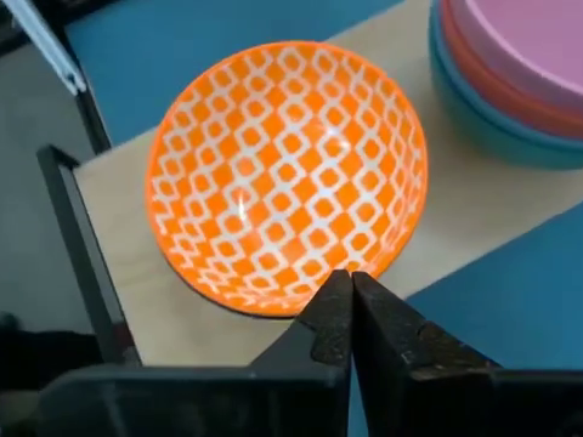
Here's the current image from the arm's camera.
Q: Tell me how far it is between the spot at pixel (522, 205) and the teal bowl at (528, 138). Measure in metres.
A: 0.085 metres
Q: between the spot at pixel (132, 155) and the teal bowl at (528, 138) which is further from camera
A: The spot at pixel (132, 155)
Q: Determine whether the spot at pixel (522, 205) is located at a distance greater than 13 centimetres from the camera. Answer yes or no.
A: Yes
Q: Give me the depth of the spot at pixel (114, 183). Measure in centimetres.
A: 29.3 centimetres
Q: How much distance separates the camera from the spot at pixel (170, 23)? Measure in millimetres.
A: 499 millimetres
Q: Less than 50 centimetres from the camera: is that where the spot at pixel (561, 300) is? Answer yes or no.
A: Yes
